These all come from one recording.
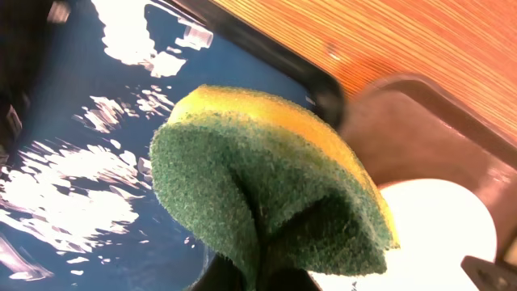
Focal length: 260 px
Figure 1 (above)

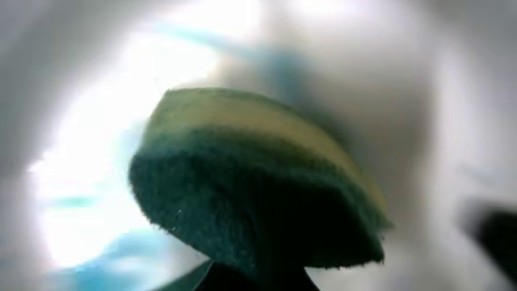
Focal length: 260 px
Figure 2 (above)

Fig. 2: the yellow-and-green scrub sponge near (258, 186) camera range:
2.9 inches
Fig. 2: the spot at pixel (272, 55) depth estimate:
3.0 inches
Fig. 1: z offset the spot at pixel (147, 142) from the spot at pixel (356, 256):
4.2 inches
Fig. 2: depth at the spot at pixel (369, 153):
3.7 inches
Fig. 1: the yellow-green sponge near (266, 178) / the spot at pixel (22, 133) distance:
7.1 inches
